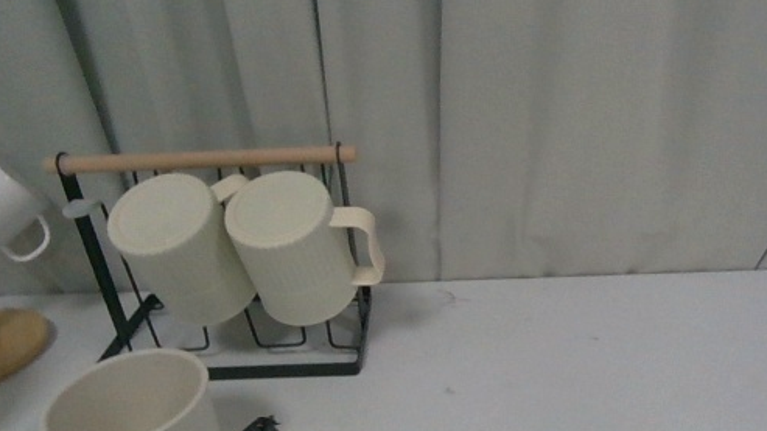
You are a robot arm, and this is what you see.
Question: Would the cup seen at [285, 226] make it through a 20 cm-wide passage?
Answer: Yep.

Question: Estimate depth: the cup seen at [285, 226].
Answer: 16.8 in.

